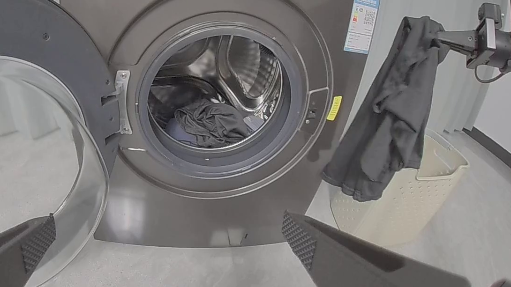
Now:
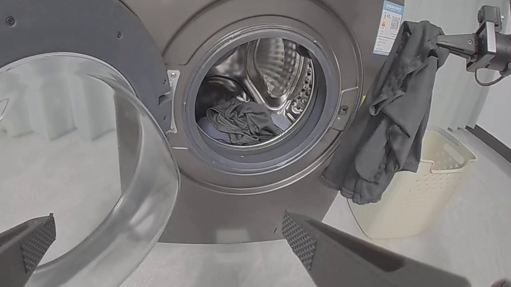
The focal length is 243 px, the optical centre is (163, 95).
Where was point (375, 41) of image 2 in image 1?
[345, 37]
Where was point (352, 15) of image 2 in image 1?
[317, 9]
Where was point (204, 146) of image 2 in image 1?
[160, 148]
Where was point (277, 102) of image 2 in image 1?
[254, 103]
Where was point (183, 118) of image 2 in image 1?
[137, 118]
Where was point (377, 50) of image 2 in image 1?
[348, 48]
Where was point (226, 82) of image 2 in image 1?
[199, 82]
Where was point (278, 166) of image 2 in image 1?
[240, 171]
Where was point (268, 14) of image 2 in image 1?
[221, 10]
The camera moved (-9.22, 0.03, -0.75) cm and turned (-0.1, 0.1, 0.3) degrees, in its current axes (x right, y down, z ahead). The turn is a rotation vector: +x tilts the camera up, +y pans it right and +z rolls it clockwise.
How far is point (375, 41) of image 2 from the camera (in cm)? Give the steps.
Same point in image 1: (345, 37)
Lens distortion: too large to triangulate
Depth: about 39.9 cm
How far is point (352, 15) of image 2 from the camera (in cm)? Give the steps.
Same point in image 1: (317, 9)
Lens distortion: too large to triangulate
Depth: about 38.2 cm
